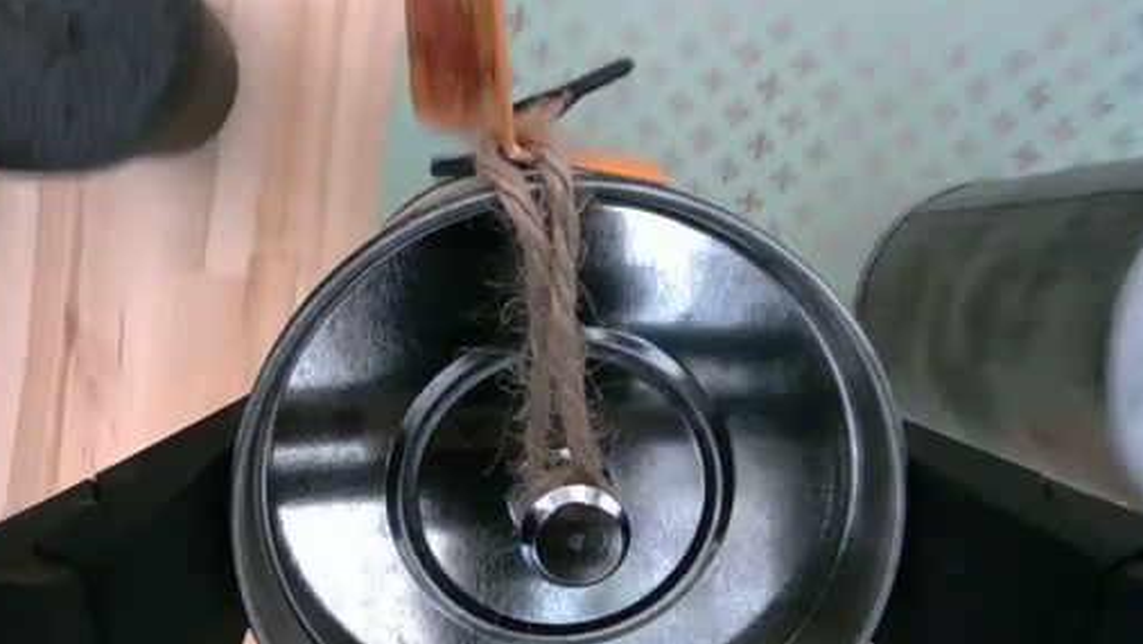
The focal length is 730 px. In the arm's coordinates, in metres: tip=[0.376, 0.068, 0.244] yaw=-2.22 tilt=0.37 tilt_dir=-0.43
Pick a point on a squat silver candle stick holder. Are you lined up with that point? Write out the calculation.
Squat silver candle stick holder: at (574, 541)
Where the gripper would land: (550, 427)
Gap right in the picture ≈ 0.003 m
Gap up in the picture ≈ -0.007 m
Picture right, in the arm's axes = (cos(yaw), sin(yaw)) = (cos(-2.22), sin(-2.22)) = (-0.605, -0.797)
Picture up, in the arm's axes = (-sin(yaw), cos(yaw)) = (0.797, -0.605)
Move = gap right · picture right + gap up · picture up = 0.003 · (-0.605, -0.797) + (-0.007) · (0.797, -0.605) = (-0.007, 0.002) m
Target = tip + move = (0.376, 0.068) + (-0.007, 0.002) = (0.369, 0.070) m
Length of the move = √((-0.007)² + 0.002²) = 0.007 m
Lined up (within 0.02 m)? 0.007 < 0.02, so yes
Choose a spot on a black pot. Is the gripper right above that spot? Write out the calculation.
Black pot: at (50, 23)
Where the gripper would land: (550, 427)
Gap right in the picture ≈ -0.184 m
Gap up in the picture ≈ 0.124 m
Picture right, in the arm's axes = (cos(yaw), sin(yaw)) = (cos(-2.22), sin(-2.22)) = (-0.605, -0.797)
Picture up, in the arm's axes = (-sin(yaw), cos(yaw)) = (0.797, -0.605)
Move = gap right · picture right + gap up · picture up = -0.184 · (-0.605, -0.797) + 0.124 · (0.797, -0.605) = (0.210, 0.072) m
Target = tip + move = (0.376, 0.068) + (0.210, 0.072) = (0.586, 0.140) m
Length of the move = √(0.210² + 0.072²) = 0.222 m
Lined up (within 0.02 m)? 0.222 ≥ 0.02, so no
